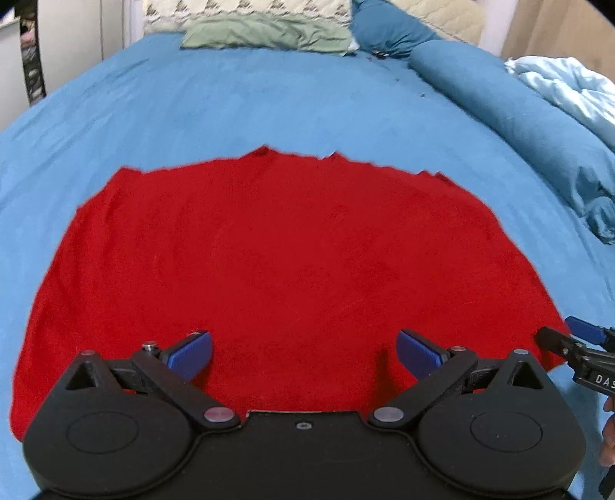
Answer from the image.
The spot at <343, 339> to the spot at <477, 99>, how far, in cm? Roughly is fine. 79 centimeters.
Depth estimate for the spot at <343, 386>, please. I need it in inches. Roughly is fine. 6 inches.
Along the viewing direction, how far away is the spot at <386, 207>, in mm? 266 millimeters.
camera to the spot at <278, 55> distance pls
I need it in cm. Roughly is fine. 74 centimeters.
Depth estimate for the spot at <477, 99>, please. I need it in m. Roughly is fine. 0.58 meters.
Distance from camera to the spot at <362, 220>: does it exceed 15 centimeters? Yes.
